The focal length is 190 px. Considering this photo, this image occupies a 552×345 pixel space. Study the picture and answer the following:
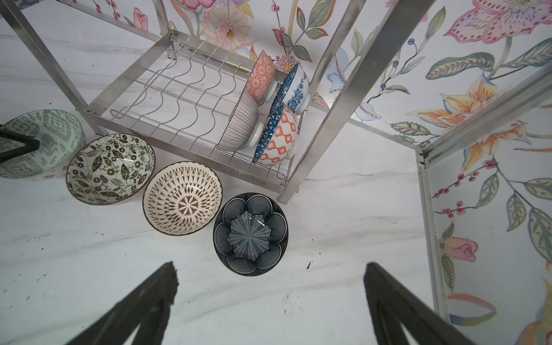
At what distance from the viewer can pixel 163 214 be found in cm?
30.8

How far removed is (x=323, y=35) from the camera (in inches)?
18.02

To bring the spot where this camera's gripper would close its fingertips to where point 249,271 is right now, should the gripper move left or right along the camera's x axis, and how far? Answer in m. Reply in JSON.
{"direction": "left", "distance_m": 0.026}

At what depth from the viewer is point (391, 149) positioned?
1.696 ft

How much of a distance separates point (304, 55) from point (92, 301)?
0.60 m

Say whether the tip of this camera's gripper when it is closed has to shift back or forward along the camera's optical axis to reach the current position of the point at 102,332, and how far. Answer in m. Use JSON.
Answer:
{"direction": "back", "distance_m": 0.037}

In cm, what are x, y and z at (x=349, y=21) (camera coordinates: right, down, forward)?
(12.6, -20.6, 29.9)

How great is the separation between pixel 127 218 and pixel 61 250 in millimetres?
88

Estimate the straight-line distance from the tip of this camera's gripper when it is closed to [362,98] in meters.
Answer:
0.16

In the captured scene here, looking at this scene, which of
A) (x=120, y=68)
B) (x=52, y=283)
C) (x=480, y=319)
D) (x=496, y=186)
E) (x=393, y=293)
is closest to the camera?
(x=393, y=293)

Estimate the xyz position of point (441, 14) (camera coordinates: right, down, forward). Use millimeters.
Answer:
(327, -262, 362)

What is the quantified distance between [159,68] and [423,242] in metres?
0.72

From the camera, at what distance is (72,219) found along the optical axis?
0.30 meters

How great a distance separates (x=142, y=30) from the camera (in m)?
0.58

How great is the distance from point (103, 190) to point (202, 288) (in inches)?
8.68

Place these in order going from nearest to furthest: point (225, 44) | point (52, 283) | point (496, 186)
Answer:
point (52, 283) < point (496, 186) < point (225, 44)

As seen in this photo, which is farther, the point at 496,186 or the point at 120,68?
the point at 120,68

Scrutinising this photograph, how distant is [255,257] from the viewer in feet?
1.02

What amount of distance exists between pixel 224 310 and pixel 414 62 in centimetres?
59.4

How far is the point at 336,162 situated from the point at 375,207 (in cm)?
12.3

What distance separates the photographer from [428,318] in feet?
0.20

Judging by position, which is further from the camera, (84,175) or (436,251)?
(436,251)

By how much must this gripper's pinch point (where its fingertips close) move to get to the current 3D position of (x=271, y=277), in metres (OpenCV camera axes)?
(0.005, 0.128, 0.225)

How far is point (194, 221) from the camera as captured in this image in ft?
1.05

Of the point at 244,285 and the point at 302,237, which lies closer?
the point at 244,285

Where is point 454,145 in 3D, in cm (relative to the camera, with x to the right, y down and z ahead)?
(48.4, -4.4, 49.8)

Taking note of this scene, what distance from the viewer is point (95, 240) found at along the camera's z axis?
0.978ft
